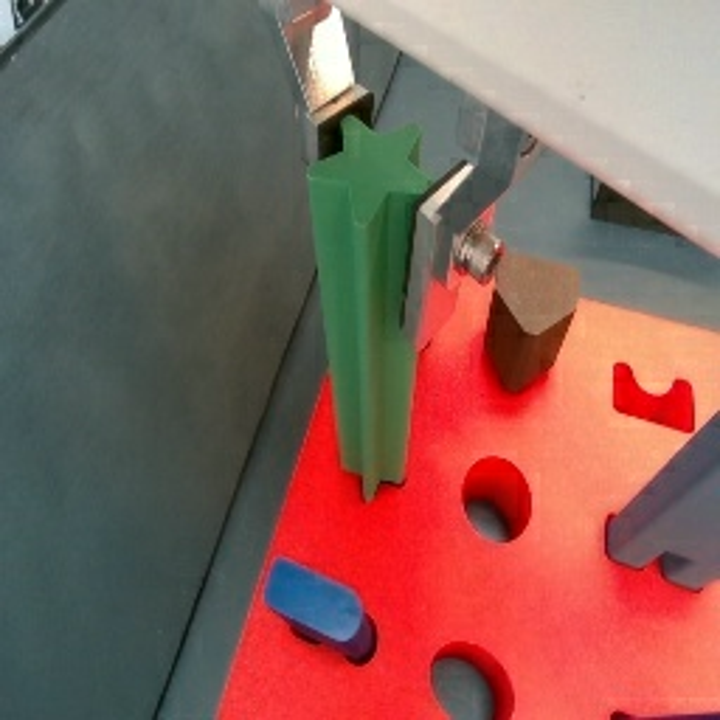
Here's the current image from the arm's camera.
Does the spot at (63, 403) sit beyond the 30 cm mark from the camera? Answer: no
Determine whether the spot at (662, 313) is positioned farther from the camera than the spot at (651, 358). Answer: yes
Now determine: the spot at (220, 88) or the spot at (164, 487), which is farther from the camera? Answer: the spot at (220, 88)
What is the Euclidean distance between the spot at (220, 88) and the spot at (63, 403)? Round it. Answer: 20 cm
